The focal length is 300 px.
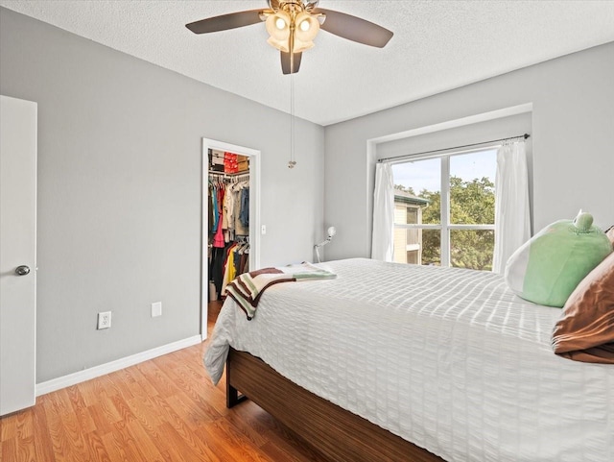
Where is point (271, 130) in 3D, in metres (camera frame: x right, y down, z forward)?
(-0.45, -1.26, 3.77)

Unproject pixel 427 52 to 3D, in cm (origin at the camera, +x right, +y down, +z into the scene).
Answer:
(100, -149, 252)

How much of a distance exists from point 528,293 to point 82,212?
2.87 meters

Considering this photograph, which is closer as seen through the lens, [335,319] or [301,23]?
[335,319]

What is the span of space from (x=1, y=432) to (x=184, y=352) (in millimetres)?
1259

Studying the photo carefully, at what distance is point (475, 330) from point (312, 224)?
3.40m

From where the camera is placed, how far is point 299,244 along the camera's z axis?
4148mm

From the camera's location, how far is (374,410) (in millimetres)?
1158

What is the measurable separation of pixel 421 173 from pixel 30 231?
3822mm

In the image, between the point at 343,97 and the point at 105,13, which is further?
the point at 343,97

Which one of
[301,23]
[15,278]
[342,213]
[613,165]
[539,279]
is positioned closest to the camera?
[539,279]

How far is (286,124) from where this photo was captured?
3.96 m

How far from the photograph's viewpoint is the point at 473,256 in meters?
3.40

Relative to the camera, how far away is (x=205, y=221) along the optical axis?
3.11 m

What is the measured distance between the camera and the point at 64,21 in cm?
213

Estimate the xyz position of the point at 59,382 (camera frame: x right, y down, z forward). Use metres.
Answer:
(-1.79, 1.10, 2.19)

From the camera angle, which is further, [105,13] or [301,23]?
[105,13]

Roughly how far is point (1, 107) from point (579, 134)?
13.8 ft

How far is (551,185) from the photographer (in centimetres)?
268

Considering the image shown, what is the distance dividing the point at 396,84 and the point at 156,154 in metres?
2.44

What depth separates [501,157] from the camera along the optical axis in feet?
10.1

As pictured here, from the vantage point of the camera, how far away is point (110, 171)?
8.04 feet

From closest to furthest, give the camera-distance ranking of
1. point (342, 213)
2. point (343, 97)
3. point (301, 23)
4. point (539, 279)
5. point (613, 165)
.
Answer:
point (539, 279)
point (301, 23)
point (613, 165)
point (343, 97)
point (342, 213)
